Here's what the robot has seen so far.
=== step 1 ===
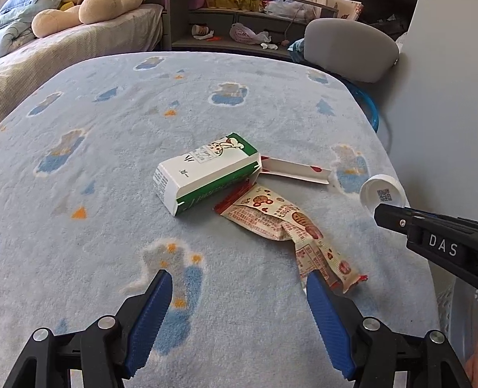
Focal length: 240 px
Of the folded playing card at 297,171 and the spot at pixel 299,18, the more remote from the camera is the spot at pixel 299,18.
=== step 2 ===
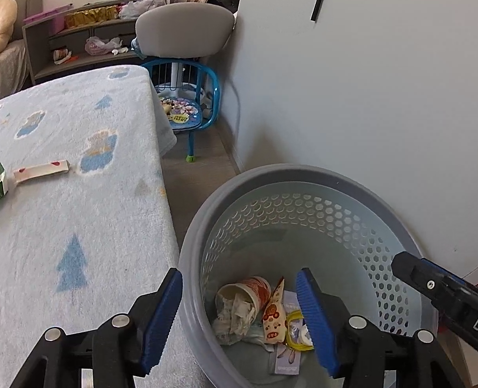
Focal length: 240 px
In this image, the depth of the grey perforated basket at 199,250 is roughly 17 centimetres.
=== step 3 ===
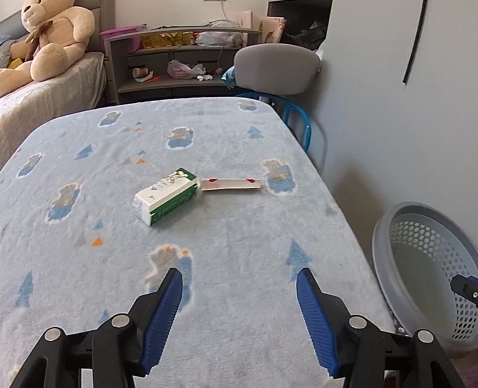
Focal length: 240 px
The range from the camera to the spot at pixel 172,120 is 51 centimetres.
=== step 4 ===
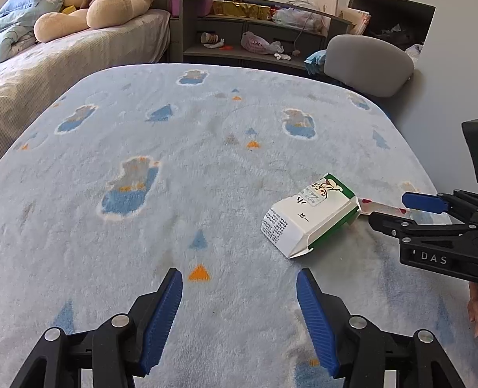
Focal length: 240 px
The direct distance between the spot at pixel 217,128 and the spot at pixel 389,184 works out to 24 centimetres.
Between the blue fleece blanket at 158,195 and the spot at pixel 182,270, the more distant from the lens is the blue fleece blanket at 158,195.
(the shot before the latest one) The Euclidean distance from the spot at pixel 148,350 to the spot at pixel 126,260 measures 21 centimetres.
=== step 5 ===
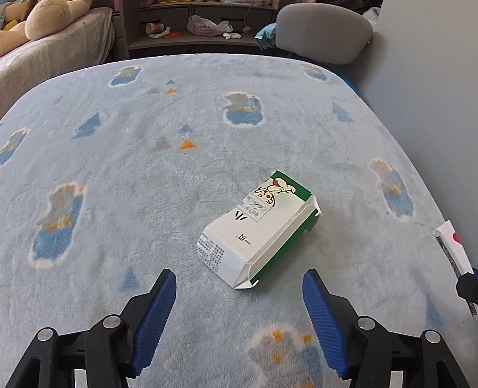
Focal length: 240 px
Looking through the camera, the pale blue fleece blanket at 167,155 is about 23 centimetres away.
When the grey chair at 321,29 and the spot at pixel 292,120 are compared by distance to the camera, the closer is the spot at pixel 292,120.
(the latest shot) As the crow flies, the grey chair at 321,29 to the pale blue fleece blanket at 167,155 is 72 centimetres.
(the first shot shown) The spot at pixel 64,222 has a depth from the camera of 17 centimetres.
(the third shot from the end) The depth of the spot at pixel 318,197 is 35 centimetres.
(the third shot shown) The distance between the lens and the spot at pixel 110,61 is 100 centimetres.
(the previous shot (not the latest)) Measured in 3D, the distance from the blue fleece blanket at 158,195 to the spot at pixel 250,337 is 15 centimetres.
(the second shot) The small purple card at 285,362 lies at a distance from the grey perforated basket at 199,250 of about 28 centimetres.
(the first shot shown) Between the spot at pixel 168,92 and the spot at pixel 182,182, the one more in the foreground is the spot at pixel 182,182.
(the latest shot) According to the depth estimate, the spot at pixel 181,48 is 100 centimetres from the camera.
